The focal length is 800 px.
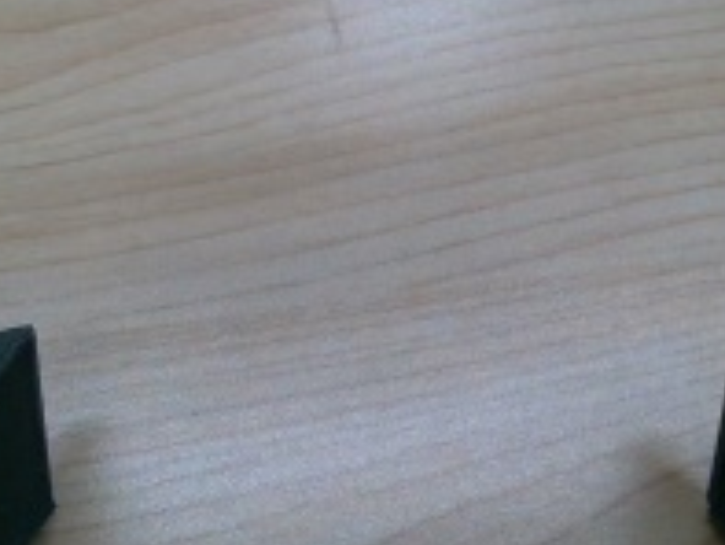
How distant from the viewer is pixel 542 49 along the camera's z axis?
0.470 ft

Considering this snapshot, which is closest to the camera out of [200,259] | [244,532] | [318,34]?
[244,532]

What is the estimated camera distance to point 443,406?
108mm

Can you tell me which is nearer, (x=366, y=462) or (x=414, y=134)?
(x=366, y=462)

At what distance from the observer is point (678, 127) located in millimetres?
136

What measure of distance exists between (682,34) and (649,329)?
2.39 inches

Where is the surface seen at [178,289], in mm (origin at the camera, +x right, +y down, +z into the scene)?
(-27, 2, 115)

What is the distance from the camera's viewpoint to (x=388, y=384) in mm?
109

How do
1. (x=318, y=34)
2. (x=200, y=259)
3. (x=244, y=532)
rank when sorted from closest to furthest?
(x=244, y=532) → (x=200, y=259) → (x=318, y=34)

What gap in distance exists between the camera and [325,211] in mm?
123

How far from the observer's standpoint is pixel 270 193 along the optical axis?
4.89 inches

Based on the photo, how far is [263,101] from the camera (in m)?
0.134

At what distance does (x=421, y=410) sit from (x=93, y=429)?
4.4 centimetres

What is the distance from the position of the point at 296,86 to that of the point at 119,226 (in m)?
0.039

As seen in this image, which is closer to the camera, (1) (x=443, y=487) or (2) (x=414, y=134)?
(1) (x=443, y=487)

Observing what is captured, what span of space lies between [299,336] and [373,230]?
0.021 meters

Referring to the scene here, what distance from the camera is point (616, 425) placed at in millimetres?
108

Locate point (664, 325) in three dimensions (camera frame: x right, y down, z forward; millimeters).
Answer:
(43, 8, 116)

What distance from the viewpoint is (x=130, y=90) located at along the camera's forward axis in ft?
0.438

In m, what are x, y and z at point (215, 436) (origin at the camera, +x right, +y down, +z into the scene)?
(-0.020, 0.022, 0.104)

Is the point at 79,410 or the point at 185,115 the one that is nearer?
the point at 79,410

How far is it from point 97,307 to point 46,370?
1.2cm
